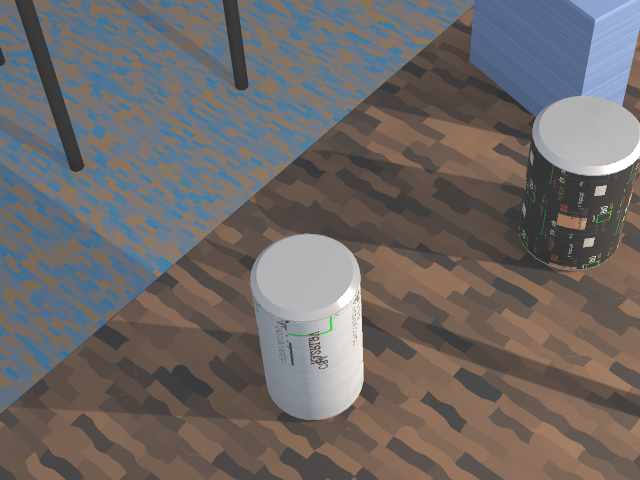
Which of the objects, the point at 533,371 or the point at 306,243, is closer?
the point at 306,243

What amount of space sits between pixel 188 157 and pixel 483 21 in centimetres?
132.3

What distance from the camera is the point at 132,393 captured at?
2.471 feet

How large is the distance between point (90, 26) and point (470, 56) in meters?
1.646

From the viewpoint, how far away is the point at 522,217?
0.801 m

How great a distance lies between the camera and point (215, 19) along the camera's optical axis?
2.421 metres

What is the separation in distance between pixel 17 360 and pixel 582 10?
1351 mm

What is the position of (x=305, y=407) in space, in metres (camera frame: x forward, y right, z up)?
(0.717, -0.009, -0.109)

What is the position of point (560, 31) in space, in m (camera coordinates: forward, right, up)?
(0.815, 0.178, 0.154)

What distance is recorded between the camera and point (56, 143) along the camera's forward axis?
220.3 cm

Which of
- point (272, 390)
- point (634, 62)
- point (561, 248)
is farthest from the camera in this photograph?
point (634, 62)

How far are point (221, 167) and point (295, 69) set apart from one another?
0.306 metres

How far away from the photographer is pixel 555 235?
30.40 inches

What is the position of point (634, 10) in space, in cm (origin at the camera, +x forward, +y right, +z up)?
(79.6, 22.7, 16.6)

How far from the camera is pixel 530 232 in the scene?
793 millimetres

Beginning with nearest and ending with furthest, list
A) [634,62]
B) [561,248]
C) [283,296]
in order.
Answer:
[283,296] < [561,248] < [634,62]

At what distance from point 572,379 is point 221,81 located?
165.0 cm

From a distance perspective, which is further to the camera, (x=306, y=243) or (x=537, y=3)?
(x=537, y=3)

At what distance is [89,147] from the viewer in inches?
86.27

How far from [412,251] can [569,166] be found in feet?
0.486

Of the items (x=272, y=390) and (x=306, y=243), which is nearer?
(x=306, y=243)

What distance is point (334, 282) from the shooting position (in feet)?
2.139

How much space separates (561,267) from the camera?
0.795 metres
